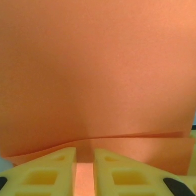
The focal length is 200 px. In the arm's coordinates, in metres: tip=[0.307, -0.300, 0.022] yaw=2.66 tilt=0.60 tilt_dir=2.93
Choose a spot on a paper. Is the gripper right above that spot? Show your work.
Paper: at (97, 58)
Where the gripper would land: (85, 157)
Gap right in the image ≈ 0.005 m
Gap up in the image ≈ 0.047 m
Image right, in the arm's axes = (cos(yaw), sin(yaw)) = (cos(2.66), sin(2.66)) = (-0.886, 0.463)
Image up, in the arm's axes = (-sin(yaw), cos(yaw)) = (-0.463, -0.886)
Move = gap right × image right + gap up × image up = 0.005 × (-0.886, 0.463) + 0.047 × (-0.463, -0.886) = (-0.026, -0.039) m
New position = tip + move = (0.307, -0.300) + (-0.026, -0.039) = (0.281, -0.339) m
Distance to move = √((-0.026)² + (-0.039)²) = 0.047 m
Lined up (within 0.02 m)? 0.047 ≥ 0.02, so no
